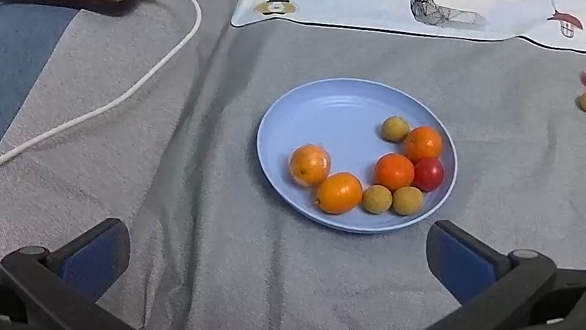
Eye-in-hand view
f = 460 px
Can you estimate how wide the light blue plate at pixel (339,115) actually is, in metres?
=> roughly 0.197 metres
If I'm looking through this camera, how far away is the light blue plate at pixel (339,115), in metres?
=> roughly 0.485 metres
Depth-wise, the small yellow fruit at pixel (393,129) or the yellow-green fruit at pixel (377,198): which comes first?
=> the yellow-green fruit
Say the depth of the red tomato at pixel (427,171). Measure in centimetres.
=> roughly 41.1 centimetres
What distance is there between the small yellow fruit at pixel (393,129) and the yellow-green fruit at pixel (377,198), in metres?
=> roughly 0.094 metres
